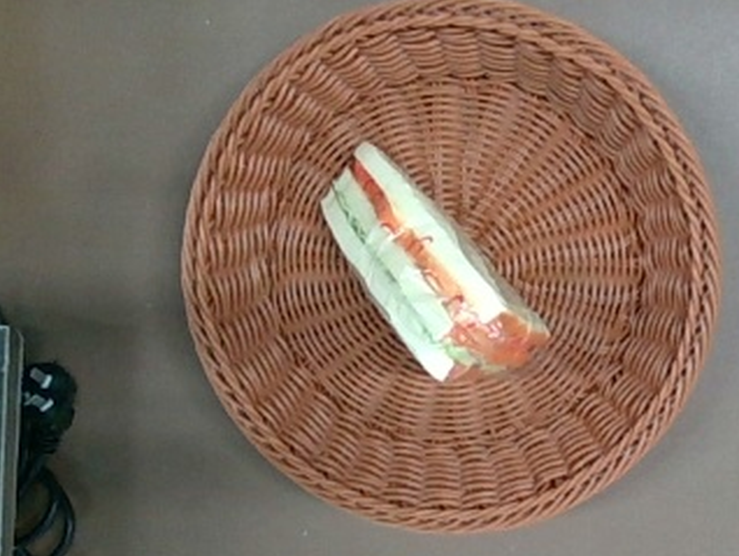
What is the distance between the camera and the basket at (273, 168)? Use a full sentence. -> Relative to the camera, the basket at (273, 168) sits at a depth of 53.3 centimeters.
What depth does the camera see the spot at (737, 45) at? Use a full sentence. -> The distance from the camera to the spot at (737, 45) is 50.1 centimeters.
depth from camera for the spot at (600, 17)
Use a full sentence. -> Looking through the camera, the spot at (600, 17) is about 51.2 centimeters away.
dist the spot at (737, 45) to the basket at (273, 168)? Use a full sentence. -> The actual distance between the spot at (737, 45) and the basket at (273, 168) is close to 27.5 centimeters.
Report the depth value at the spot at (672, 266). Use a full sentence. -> In this image, the depth of the spot at (672, 266) is roughly 49.0 centimeters.
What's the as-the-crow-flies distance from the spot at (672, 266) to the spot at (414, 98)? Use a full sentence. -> The Euclidean distance from the spot at (672, 266) to the spot at (414, 98) measures 17.5 centimeters.
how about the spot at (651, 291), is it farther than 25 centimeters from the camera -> yes
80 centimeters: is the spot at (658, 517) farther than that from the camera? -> no
